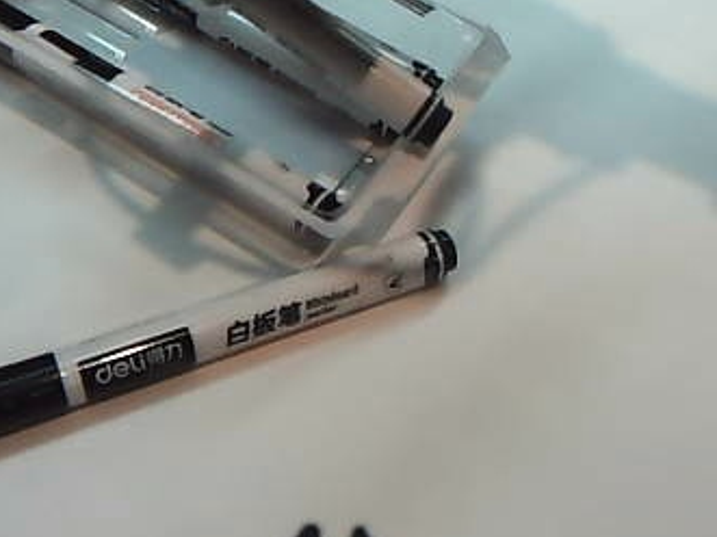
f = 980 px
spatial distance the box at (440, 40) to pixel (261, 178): 80 millimeters
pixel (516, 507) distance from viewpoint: 262 millimeters
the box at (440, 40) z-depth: 321 millimeters
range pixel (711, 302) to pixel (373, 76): 129 millimeters
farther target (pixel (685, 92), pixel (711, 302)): pixel (685, 92)
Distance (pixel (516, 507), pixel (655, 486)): 40 millimeters
